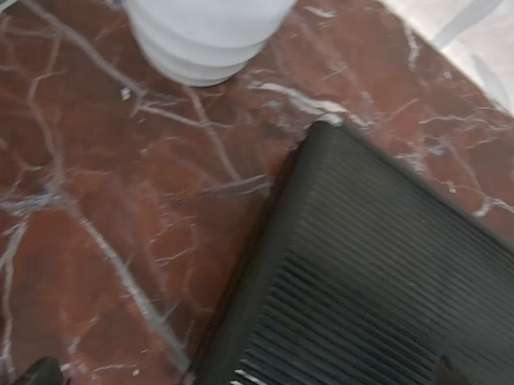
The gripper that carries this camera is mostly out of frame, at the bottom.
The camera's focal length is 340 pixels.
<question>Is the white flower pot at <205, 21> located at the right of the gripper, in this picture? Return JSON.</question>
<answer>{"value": false}</answer>
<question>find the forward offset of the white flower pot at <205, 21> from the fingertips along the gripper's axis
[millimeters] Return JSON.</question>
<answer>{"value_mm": 148}</answer>
